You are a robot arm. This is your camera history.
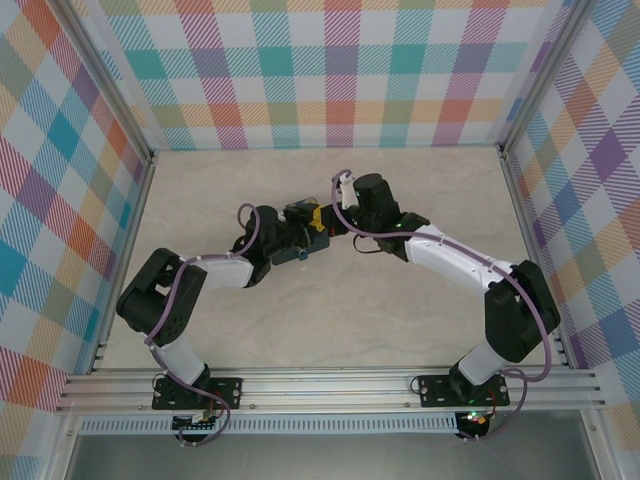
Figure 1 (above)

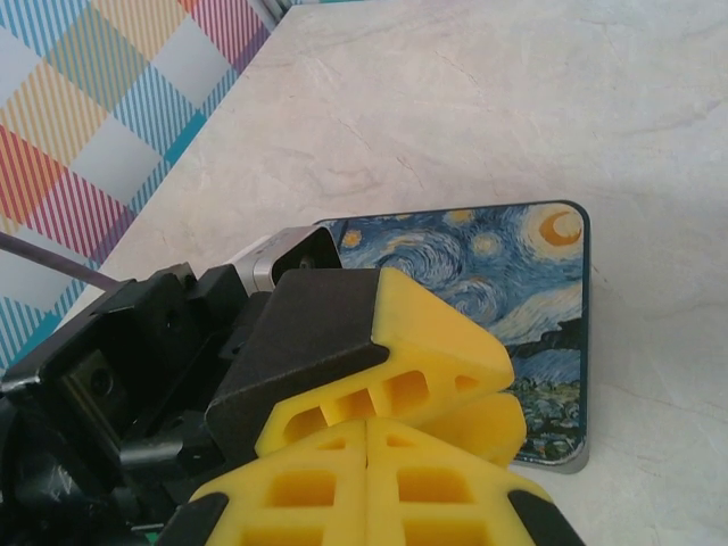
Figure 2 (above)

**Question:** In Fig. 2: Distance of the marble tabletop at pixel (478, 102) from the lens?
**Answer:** 38.7 cm.

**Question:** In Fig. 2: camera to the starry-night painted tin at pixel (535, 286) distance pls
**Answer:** 21.4 cm.

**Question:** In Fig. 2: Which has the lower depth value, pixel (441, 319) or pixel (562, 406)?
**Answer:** Pixel (441, 319).

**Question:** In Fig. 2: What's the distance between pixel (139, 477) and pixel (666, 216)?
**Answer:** 30.7 cm.

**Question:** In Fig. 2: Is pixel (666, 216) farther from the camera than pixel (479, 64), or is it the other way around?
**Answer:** Pixel (479, 64).

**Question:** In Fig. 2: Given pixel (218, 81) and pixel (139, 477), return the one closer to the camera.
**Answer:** Pixel (139, 477).

